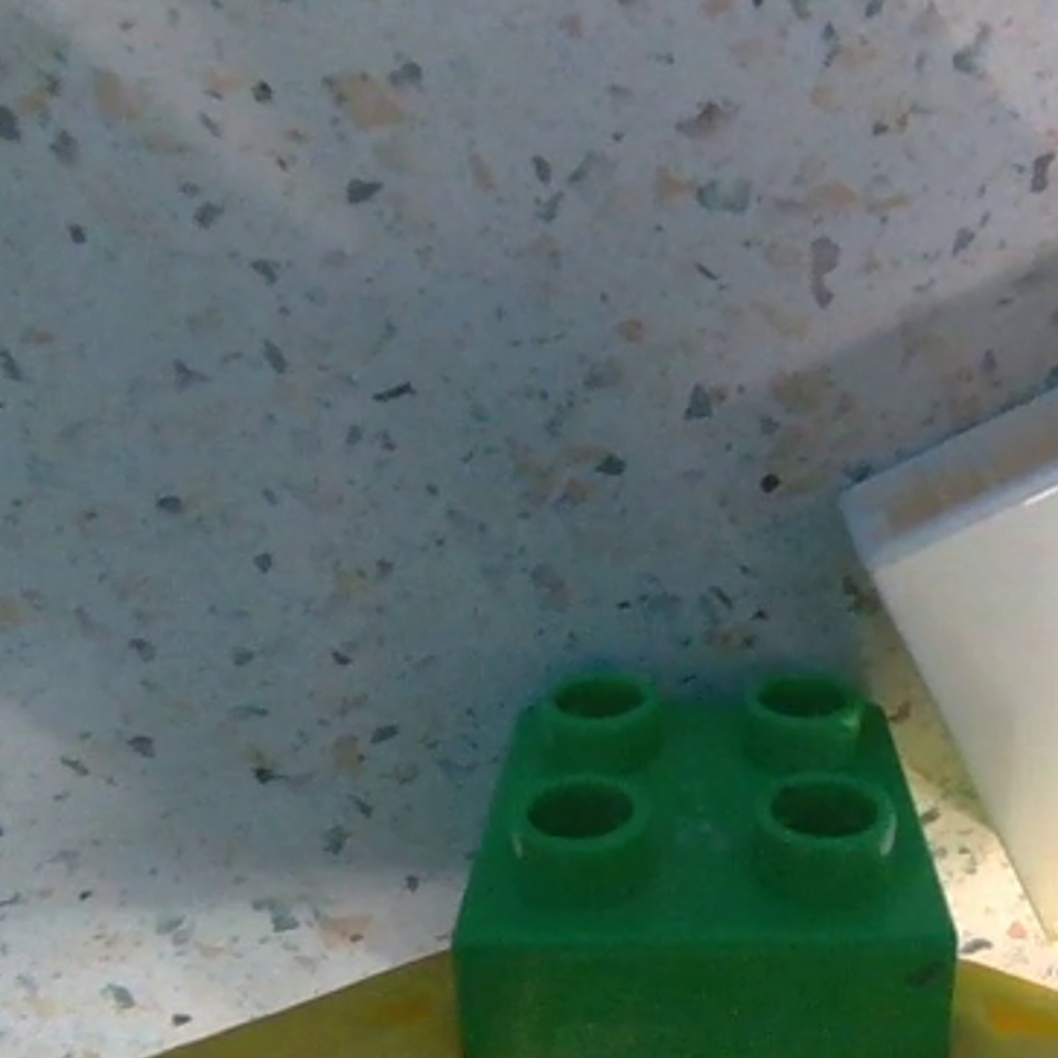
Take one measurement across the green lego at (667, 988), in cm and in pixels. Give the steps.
Real span ≈ 3.1 cm
Edge pixels: (459, 988), (951, 988)
Span in pixels = 951 − 459 = 492 px
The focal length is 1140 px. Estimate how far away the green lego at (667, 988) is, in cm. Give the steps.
Depth = focal length × real span / span in pixels = 1140 × 3.1 / 492 = 7.2 cm
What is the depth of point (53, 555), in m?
0.095
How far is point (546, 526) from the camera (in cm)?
9.4
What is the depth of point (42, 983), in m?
0.111
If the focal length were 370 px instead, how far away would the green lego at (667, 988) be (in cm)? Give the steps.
Depth = focal length × real span / span in pixels = 370 × 3.1 / 492 = 2.3 cm
